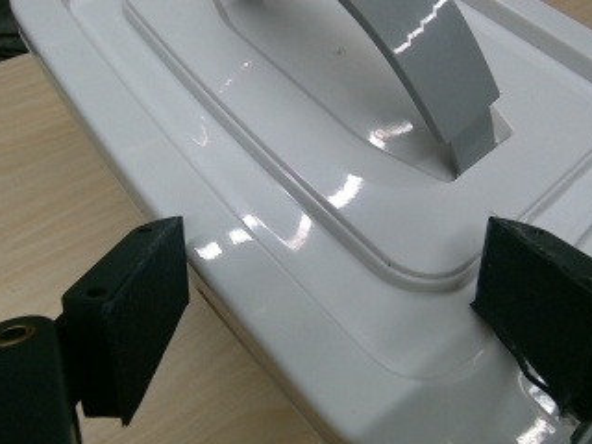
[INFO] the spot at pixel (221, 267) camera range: 104 mm
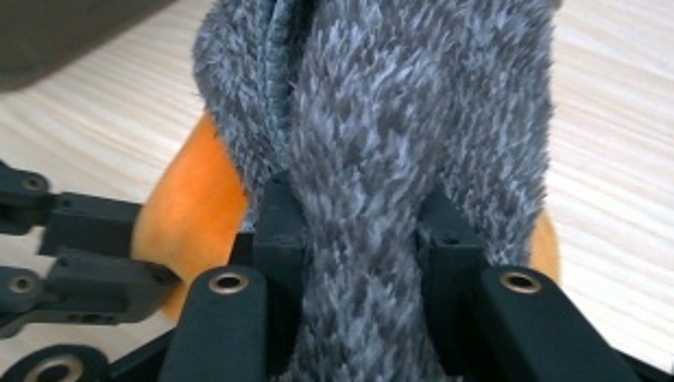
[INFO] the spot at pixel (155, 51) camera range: 280 mm
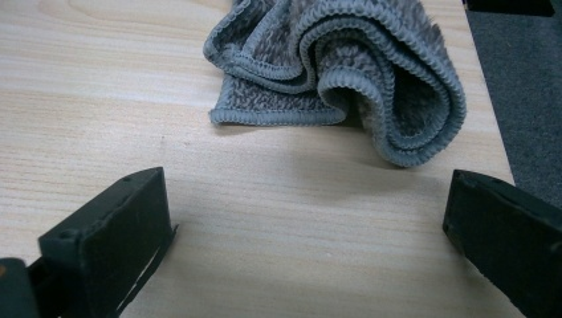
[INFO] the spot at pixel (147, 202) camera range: 71 mm
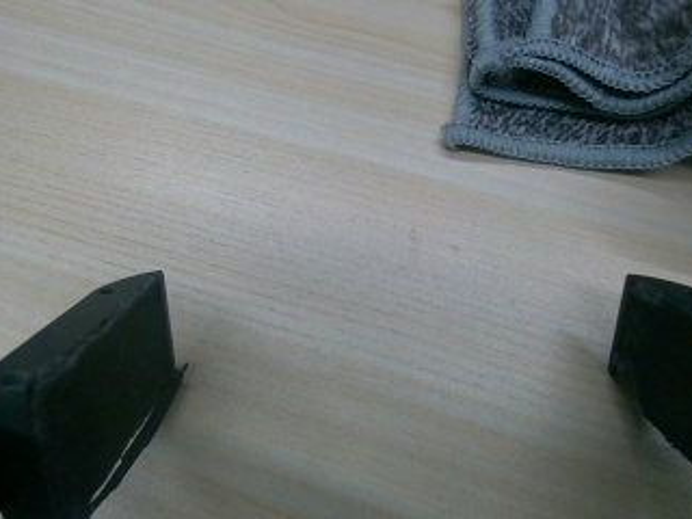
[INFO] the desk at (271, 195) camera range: 117 mm
